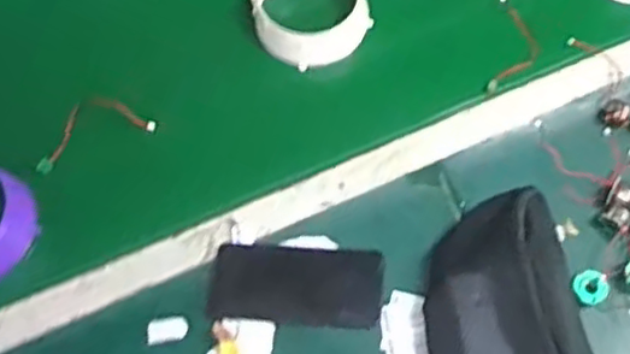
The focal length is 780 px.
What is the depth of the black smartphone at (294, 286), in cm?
74.5
